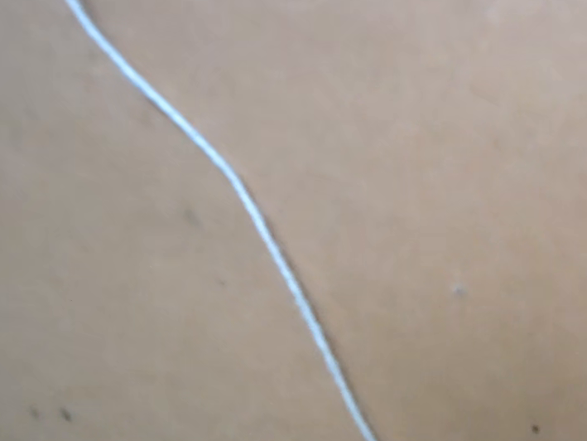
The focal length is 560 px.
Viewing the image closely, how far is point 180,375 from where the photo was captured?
0.339 ft

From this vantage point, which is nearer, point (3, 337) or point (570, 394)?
point (570, 394)

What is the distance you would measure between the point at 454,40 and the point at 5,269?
0.091 meters

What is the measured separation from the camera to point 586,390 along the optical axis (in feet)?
0.218

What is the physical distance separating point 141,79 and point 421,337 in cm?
5.6

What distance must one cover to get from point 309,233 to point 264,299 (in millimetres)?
13

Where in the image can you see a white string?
(252, 215)

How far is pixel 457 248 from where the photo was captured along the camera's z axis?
2.92 inches

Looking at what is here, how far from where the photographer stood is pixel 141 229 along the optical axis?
0.339 ft

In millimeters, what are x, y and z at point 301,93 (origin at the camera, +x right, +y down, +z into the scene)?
(2, -16, 84)

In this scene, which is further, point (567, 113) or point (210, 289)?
point (210, 289)

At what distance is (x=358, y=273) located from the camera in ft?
0.270

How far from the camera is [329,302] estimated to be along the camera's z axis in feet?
0.281

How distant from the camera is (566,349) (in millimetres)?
67

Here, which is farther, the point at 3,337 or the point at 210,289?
the point at 3,337

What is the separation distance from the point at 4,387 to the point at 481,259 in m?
0.101

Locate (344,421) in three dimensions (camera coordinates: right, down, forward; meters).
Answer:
(0.008, 0.030, 0.086)

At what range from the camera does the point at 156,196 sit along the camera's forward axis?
101 mm
